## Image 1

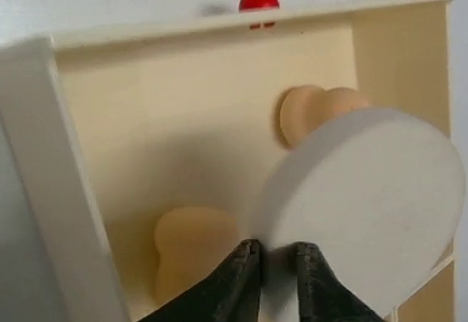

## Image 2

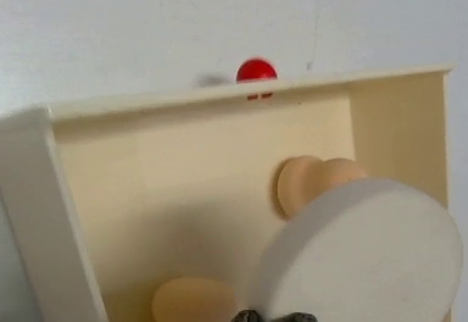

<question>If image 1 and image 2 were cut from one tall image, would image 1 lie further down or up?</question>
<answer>down</answer>
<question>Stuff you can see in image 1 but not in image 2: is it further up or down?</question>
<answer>down</answer>
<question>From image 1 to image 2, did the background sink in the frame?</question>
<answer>yes</answer>
